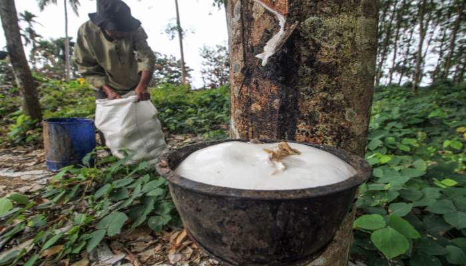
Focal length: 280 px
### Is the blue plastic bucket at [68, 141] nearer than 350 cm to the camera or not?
Yes

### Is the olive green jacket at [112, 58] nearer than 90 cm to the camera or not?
No

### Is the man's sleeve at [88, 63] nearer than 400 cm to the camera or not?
Yes

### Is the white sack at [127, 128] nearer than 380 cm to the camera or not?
Yes

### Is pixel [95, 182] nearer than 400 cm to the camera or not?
Yes

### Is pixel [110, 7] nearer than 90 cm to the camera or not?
No

